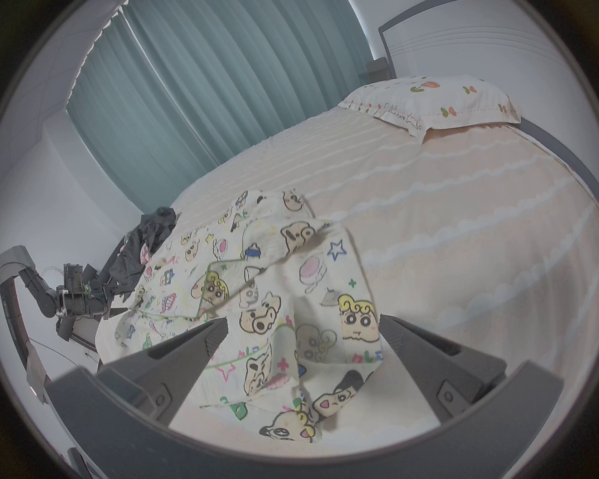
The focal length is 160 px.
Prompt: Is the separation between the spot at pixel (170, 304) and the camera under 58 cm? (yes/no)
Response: Yes.

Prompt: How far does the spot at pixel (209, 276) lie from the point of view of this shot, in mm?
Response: Looks like 187 mm.

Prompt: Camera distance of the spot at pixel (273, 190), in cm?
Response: It's about 36.0 cm away.

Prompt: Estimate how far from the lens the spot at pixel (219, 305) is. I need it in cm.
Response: Approximately 20.4 cm.

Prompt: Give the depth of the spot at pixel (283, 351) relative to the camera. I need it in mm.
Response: About 97 mm from the camera.

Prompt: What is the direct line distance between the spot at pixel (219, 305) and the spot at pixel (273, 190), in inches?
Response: Around 10.4 in.

